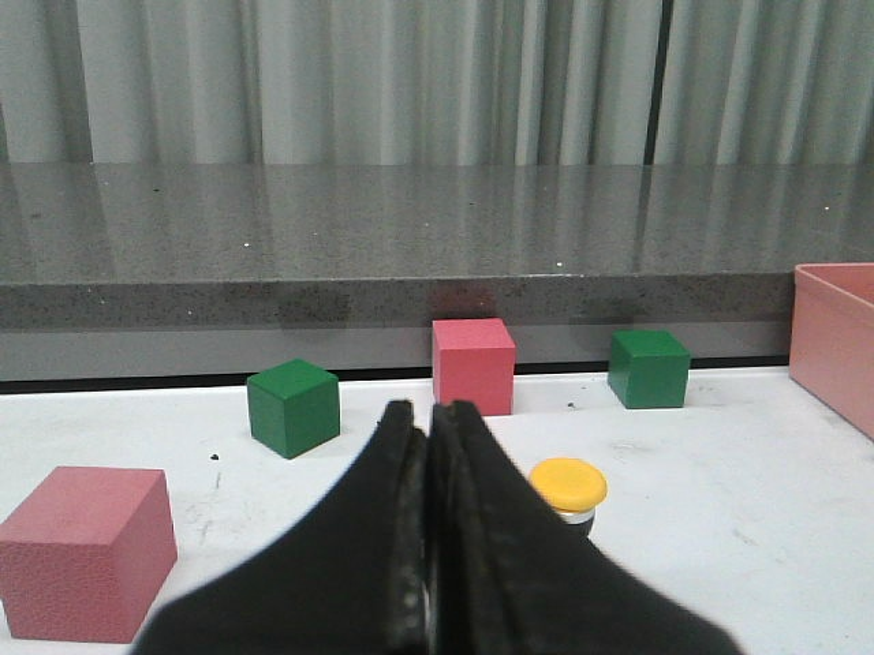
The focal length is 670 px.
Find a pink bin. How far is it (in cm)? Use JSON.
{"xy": [833, 321], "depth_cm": 53.5}
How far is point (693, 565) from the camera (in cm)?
38.2
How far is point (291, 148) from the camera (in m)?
1.122
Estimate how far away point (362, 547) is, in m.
0.068
